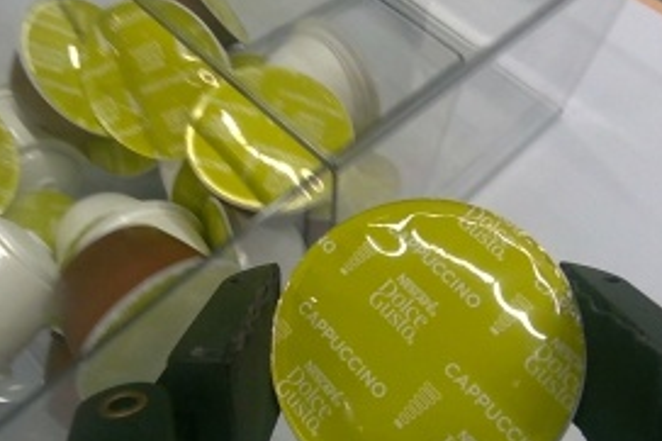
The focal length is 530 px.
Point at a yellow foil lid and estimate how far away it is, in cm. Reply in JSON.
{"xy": [427, 339], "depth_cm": 8.5}
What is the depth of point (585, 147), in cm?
29.4
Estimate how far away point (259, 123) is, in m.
0.169
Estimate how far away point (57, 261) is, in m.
0.161
